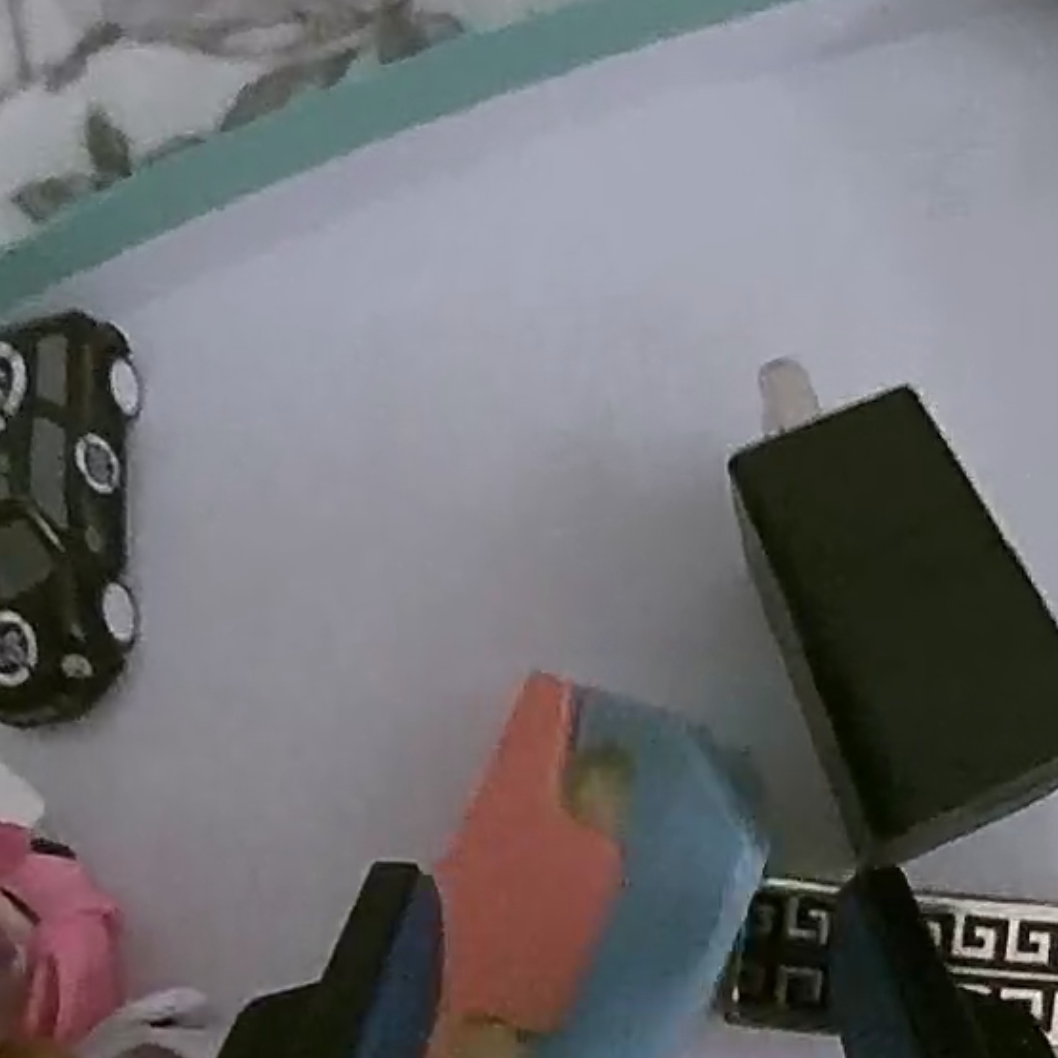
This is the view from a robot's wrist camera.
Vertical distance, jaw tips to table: 3.8 cm
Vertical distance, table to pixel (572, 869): 2.2 cm
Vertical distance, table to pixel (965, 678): 4.2 cm
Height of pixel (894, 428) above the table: 3.9 cm
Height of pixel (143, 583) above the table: 0.0 cm
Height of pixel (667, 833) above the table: 2.1 cm
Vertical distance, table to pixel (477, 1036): 2.3 cm
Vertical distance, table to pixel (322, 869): 0.0 cm
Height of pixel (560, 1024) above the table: 2.3 cm
